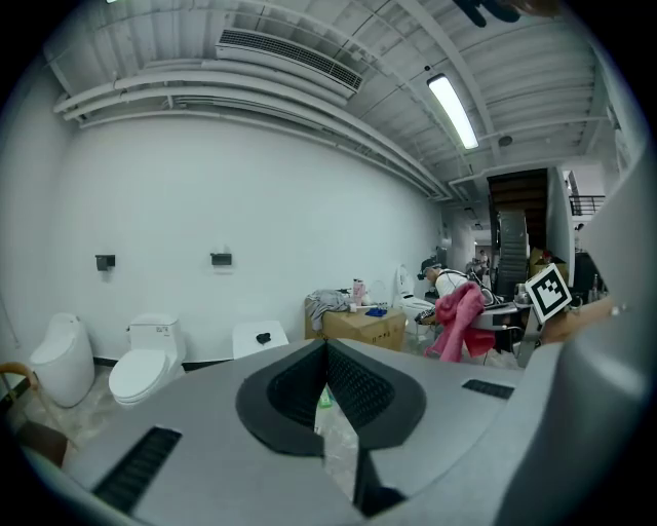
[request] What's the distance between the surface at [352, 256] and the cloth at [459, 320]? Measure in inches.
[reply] 67.1 inches
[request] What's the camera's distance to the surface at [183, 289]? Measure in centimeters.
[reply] 100.1 centimeters
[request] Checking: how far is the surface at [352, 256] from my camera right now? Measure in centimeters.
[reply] 188.7 centimeters
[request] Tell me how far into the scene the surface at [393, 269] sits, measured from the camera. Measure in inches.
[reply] 92.6 inches
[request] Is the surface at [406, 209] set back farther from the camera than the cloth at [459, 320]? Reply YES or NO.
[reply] YES
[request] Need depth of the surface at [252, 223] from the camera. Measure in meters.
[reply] 1.282 meters
